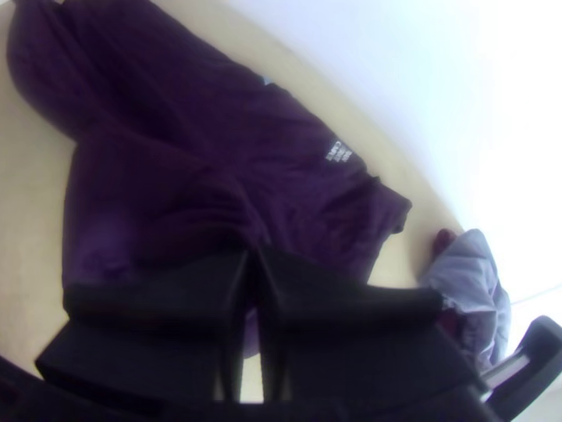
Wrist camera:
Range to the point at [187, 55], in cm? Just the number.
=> 28.3
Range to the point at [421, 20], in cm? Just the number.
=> 34.0
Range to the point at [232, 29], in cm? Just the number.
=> 39.7
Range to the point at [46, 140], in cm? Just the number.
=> 20.7
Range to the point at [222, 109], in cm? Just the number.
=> 27.3
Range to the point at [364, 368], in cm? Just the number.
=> 3.9
